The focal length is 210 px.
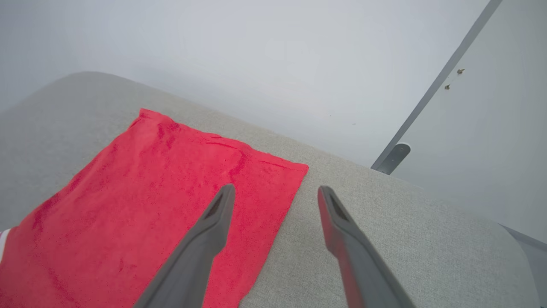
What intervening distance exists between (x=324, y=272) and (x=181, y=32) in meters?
0.631

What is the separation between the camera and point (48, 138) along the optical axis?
373 millimetres

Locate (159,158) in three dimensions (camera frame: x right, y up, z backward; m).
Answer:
(-0.192, -0.009, -0.359)

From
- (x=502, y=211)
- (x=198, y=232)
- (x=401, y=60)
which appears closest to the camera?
(x=198, y=232)

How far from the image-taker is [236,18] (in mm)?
471

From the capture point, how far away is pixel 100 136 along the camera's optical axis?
38.3 centimetres

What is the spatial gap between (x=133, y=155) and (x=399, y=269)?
0.448 metres

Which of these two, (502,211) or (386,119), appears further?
(502,211)

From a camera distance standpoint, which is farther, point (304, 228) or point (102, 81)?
point (102, 81)

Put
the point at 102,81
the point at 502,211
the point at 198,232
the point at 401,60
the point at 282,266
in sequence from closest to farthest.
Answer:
1. the point at 198,232
2. the point at 282,266
3. the point at 401,60
4. the point at 102,81
5. the point at 502,211

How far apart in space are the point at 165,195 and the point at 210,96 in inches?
17.49

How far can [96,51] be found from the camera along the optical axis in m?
0.727

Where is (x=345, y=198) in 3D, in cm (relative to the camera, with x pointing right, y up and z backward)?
(12.0, -7.3, -35.0)

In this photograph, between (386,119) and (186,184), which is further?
(386,119)

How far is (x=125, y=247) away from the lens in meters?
0.272

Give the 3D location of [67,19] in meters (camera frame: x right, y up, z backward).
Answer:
(-0.666, 0.436, -0.646)

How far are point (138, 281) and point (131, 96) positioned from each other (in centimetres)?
39.1

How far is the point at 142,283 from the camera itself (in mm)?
250

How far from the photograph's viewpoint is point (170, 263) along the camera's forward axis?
6.3cm

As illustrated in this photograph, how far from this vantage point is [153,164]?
35.0 cm

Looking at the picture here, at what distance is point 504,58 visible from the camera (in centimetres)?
38.5

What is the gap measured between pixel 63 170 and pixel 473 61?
0.783 meters

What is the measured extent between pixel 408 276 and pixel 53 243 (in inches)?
19.01
